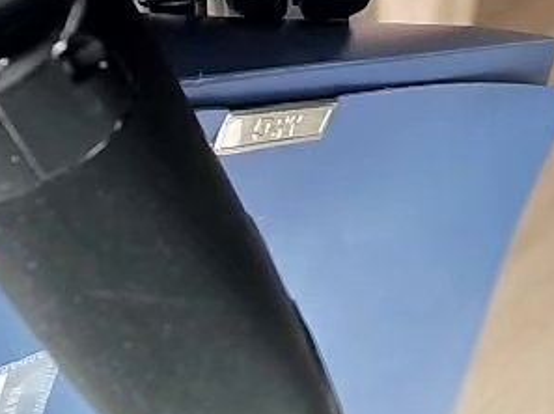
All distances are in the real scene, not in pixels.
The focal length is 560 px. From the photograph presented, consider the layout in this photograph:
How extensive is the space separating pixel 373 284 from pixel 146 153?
10.8 centimetres

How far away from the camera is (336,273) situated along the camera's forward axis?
14.8 cm

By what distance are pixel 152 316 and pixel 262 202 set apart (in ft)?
0.18

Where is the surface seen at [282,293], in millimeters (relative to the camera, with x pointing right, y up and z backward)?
(0, -12, -82)

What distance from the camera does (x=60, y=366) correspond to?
0.07 m

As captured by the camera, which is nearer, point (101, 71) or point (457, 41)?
point (101, 71)

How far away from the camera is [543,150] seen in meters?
0.16

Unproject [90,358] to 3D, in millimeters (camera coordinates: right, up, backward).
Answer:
(-23, -19, -70)

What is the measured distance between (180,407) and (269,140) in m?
0.06

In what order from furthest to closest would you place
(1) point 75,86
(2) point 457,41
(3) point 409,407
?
1. (3) point 409,407
2. (2) point 457,41
3. (1) point 75,86

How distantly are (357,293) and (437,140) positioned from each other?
0.151ft

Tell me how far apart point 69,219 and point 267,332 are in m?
0.03

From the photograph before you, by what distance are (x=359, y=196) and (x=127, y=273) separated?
0.263 feet

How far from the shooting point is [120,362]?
0.233 feet

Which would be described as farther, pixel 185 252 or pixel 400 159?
pixel 400 159

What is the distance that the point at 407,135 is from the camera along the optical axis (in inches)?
5.17

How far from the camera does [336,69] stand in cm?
11.2

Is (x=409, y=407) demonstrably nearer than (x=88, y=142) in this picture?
No

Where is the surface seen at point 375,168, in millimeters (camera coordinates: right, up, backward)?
(22, 9, -133)

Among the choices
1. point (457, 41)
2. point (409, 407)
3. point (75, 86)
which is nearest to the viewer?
point (75, 86)

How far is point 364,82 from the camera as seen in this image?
0.12 meters

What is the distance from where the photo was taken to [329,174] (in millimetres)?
127

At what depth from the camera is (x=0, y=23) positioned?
0.05 metres
